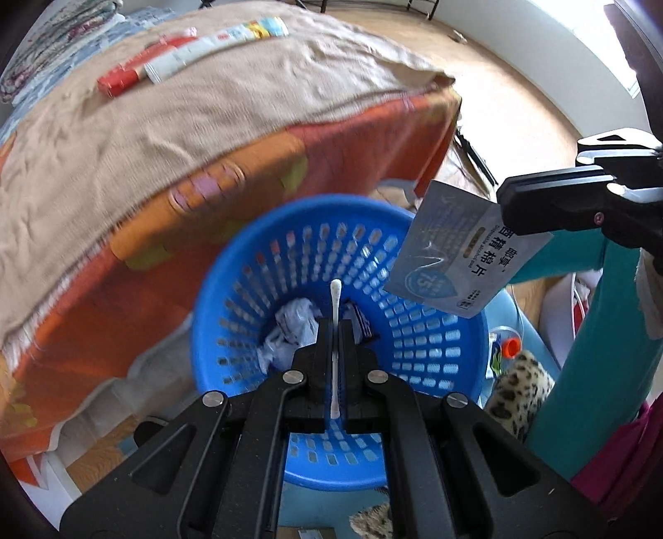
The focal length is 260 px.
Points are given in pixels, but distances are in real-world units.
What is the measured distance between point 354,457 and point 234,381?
0.133 metres

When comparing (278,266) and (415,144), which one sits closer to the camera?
(278,266)

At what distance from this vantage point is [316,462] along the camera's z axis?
0.551ft

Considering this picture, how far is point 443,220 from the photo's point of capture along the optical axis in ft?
0.325

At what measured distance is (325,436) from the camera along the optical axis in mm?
236

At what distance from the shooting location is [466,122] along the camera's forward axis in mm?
781

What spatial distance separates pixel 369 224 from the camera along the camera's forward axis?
0.247 metres

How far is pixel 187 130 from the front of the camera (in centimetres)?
16.0

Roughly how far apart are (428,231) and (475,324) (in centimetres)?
15.4

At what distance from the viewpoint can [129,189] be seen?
0.136 m

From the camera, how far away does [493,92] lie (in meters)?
1.022

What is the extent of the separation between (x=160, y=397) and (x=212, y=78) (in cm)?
49.0

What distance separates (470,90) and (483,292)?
1.358 meters

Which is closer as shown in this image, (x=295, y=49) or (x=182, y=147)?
(x=182, y=147)

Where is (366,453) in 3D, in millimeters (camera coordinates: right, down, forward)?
(32, 180, 190)

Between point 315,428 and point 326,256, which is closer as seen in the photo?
point 315,428

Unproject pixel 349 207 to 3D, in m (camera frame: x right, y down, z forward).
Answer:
(0.014, -0.050, 0.227)

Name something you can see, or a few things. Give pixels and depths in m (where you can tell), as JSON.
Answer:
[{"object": "blue basket", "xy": [414, 332], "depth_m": 0.314}, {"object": "bed", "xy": [124, 137]}, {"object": "red box", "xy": [120, 79]}, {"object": "crumpled trash", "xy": [290, 328], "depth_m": 0.365}]
